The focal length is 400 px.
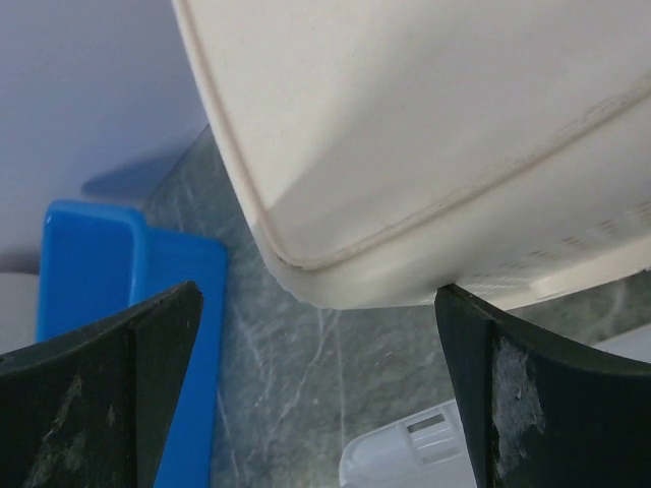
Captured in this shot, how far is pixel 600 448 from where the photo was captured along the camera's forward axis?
65 millimetres

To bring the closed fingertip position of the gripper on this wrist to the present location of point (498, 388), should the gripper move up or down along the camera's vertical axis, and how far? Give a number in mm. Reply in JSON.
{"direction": "down", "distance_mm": 20}

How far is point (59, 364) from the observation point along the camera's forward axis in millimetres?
70

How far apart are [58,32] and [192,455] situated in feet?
1.588

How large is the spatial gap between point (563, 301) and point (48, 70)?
1.663 feet

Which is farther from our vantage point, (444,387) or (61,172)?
(61,172)

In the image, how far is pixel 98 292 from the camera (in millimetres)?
614

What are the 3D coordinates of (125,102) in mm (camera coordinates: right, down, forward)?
(-245, -164, 468)

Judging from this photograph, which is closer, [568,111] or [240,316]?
[568,111]

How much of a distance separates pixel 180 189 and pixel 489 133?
1.774 ft

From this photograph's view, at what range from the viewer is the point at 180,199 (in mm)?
575

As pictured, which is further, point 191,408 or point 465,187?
point 191,408

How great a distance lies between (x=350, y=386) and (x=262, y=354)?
12.4 centimetres

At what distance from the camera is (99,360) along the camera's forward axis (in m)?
0.082

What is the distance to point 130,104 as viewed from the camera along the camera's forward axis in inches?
18.68

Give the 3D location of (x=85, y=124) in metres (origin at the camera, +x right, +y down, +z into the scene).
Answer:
(-0.299, -0.141, 0.479)

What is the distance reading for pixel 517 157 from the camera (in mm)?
100

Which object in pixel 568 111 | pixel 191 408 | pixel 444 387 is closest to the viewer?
pixel 568 111

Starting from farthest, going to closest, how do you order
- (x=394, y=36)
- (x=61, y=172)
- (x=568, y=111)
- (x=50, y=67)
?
1. (x=61, y=172)
2. (x=50, y=67)
3. (x=394, y=36)
4. (x=568, y=111)

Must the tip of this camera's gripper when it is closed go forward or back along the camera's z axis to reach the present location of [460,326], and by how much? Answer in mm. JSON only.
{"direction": "back", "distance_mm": 25}

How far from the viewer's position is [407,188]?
11.6cm

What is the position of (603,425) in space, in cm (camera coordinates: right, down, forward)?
(4.2, 2.9, 6.2)

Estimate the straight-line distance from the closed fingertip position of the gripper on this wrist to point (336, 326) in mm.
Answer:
246

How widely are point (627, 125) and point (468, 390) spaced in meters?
0.080

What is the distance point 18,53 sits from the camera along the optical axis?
0.373 m

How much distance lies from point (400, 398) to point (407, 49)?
29.2 cm

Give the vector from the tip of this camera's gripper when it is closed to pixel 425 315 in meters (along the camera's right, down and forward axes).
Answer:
(0.079, 0.044, 0.179)
